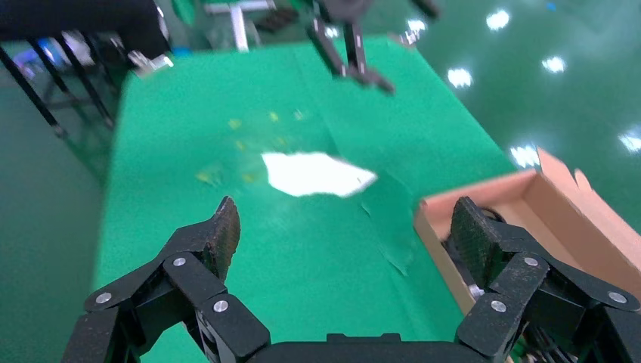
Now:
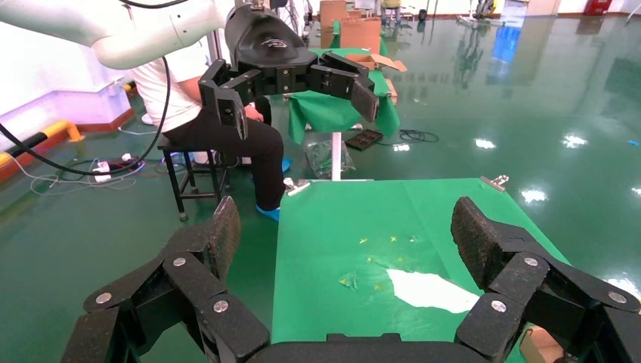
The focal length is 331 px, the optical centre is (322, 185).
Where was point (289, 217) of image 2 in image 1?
[137, 104]
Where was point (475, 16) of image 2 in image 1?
out of view
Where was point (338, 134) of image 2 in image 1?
[236, 9]
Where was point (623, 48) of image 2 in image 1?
out of view
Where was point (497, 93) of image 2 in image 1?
out of view
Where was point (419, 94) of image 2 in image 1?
out of view
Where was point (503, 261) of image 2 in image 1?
on the gripper
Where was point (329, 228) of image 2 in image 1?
[191, 113]
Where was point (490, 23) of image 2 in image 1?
out of view
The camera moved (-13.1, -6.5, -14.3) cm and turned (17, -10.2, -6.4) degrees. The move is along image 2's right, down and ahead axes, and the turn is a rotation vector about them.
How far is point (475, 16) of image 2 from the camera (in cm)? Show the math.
In image 1: out of view, so can't triangulate
Depth ≈ 505.2 cm
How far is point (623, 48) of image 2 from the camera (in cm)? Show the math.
In image 1: out of view, so can't triangulate
Depth ≈ 435.7 cm
